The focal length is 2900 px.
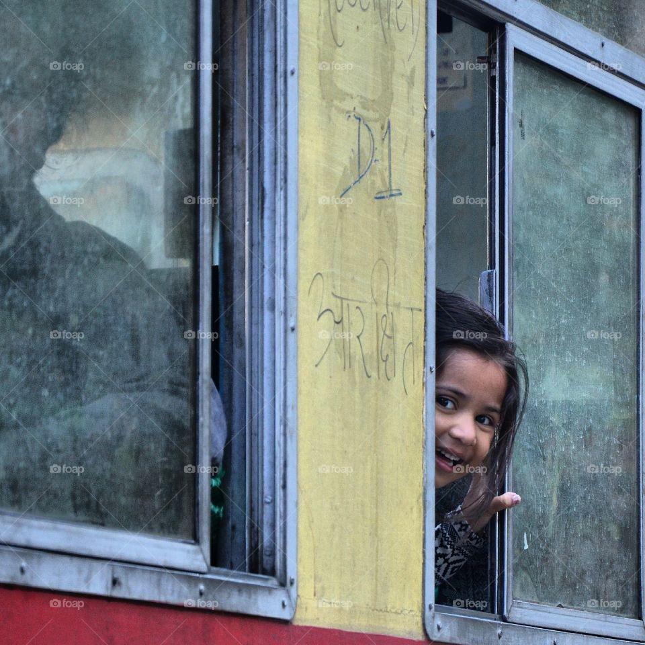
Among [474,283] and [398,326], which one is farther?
[474,283]

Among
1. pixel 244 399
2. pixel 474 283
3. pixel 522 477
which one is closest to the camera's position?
pixel 244 399

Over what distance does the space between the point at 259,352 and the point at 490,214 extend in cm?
279

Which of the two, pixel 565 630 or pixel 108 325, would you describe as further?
pixel 565 630

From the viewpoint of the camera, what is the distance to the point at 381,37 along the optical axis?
372 inches

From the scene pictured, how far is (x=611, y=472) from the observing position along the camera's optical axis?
12.1 meters

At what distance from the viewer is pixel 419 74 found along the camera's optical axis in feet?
32.1

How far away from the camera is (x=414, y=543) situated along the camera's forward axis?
30.3 feet

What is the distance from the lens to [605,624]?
11672 millimetres

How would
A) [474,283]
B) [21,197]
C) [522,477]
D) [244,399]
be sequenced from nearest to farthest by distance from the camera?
1. [21,197]
2. [244,399]
3. [522,477]
4. [474,283]

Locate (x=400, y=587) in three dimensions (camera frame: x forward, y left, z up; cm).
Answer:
(909, -25, -83)

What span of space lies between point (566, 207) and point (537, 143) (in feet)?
1.28

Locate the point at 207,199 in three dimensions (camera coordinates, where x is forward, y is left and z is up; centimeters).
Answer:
(802, 32, 34)

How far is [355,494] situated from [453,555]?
2.06 meters

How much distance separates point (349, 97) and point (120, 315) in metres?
1.76

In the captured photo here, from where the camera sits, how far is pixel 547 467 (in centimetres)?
1136

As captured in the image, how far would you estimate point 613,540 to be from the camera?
12078mm

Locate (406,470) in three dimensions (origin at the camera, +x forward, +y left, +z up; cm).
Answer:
(923, -27, -47)

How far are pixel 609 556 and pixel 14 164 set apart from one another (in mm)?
5389

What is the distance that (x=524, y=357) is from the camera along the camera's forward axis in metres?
11.1

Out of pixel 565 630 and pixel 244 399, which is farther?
pixel 565 630

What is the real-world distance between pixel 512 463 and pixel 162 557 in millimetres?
3719

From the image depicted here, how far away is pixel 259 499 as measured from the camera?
27.2ft
